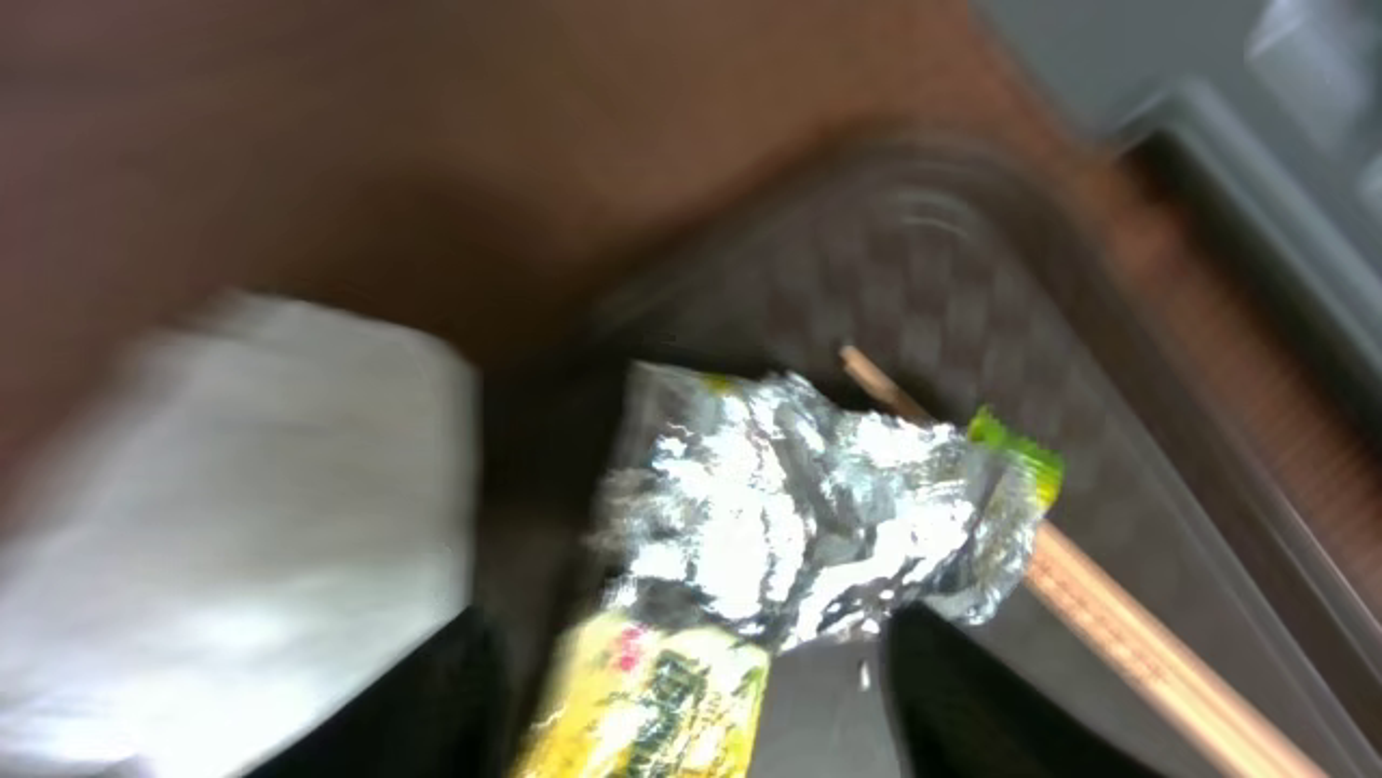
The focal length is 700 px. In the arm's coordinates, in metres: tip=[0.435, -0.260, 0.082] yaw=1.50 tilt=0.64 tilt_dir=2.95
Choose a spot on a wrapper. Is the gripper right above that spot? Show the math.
Wrapper: pixel (800, 515)
Spot straight below the gripper: (669, 596)
Error right in the picture ≈ 0.029 m
Error up in the picture ≈ 0.017 m
Picture right, in the arm's axes = (cos(yaw), sin(yaw)) = (cos(1.50), sin(1.50)) = (0.071, 0.997)
Picture up, in the arm's axes = (-sin(yaw), cos(yaw)) = (-0.997, 0.071)
Move = error right · picture right + error up · picture up = 0.029 · (0.071, 0.997) + 0.017 · (-0.997, 0.071) = (-0.015, 0.030) m
New position = tip + move = (0.435, -0.260) + (-0.015, 0.030) = (0.420, -0.230) m
Length of the move = √((-0.015)² + 0.030²) = 0.034 m
Lined up (within 0.02 m)? 0.034 ≥ 0.02, so no
